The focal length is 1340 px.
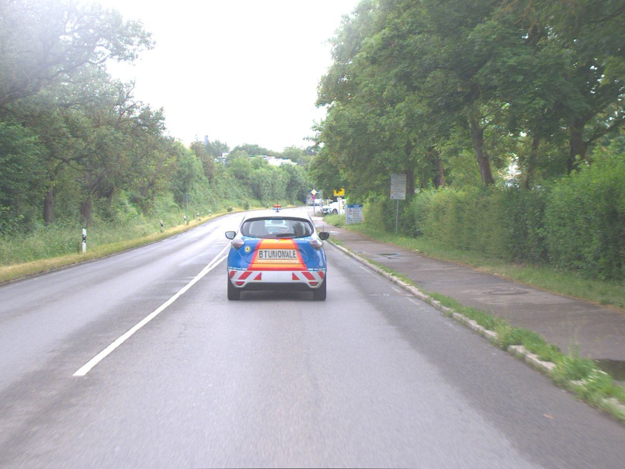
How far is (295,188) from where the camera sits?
71.6 feet

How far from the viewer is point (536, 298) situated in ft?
70.9

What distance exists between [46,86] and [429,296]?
24269 millimetres

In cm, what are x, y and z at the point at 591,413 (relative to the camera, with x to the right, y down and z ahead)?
(213, 136, 1024)

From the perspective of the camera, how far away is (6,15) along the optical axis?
40.1m

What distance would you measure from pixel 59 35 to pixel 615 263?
2131cm

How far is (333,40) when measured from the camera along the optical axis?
246 feet

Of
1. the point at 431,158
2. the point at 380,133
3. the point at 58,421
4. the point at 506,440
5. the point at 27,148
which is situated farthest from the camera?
the point at 380,133

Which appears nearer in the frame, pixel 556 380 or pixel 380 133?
pixel 556 380

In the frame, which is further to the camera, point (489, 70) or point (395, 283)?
point (489, 70)

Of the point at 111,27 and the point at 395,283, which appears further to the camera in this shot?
the point at 111,27

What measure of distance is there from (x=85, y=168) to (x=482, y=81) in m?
36.2

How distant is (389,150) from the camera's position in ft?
217

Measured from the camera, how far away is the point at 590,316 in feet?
59.3

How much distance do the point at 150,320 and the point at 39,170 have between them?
34.4 metres

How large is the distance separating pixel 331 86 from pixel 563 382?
185 ft

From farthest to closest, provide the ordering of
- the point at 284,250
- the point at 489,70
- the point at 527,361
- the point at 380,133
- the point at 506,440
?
the point at 380,133
the point at 489,70
the point at 284,250
the point at 527,361
the point at 506,440

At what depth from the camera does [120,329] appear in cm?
1691

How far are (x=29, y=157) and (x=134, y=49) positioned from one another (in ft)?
29.1

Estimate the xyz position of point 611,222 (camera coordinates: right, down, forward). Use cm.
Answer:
(566, -22, 2537)

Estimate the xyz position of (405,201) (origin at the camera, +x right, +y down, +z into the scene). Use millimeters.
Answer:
(4893, -1699, 70539)

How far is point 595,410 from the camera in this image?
34.1 feet

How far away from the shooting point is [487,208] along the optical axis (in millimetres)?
42049
